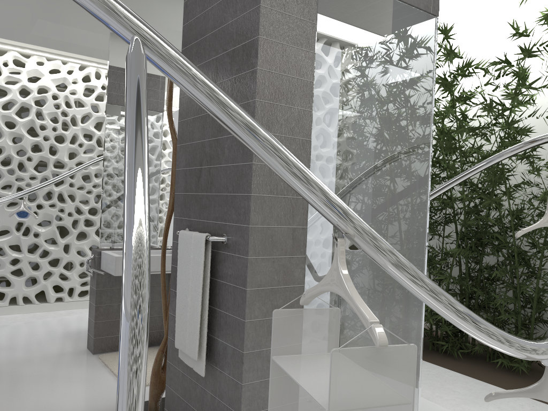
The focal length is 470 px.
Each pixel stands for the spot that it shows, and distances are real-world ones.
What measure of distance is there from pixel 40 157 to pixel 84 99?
91 cm

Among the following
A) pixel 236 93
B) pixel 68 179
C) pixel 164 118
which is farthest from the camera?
pixel 68 179

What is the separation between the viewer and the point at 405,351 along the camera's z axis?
3.29ft

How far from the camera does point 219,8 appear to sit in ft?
7.55

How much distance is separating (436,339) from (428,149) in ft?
10.4

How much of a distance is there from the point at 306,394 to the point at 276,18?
4.97ft

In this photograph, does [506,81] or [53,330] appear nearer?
[53,330]

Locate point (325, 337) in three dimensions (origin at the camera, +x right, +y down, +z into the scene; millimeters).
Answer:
(145, 370, 1332)

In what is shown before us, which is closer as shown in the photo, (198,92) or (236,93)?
(198,92)

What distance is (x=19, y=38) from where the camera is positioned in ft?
17.2

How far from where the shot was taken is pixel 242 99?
2.09m

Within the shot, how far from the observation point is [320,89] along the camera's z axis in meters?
2.20

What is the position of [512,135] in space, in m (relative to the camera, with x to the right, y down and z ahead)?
(2.31, -0.68, 4.60)

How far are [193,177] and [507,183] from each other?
3.80m

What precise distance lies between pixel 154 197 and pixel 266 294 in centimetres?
249

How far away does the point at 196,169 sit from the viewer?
2432mm

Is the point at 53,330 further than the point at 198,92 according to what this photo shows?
Yes

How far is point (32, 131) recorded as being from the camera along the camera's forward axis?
22.0ft

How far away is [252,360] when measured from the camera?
6.63 ft

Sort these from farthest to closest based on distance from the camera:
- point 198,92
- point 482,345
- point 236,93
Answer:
1. point 482,345
2. point 236,93
3. point 198,92

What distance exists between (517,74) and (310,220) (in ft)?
11.3

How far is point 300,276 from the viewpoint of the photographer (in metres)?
2.16

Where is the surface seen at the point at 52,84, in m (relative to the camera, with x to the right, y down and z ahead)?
(-2.72, -1.49, 5.84)
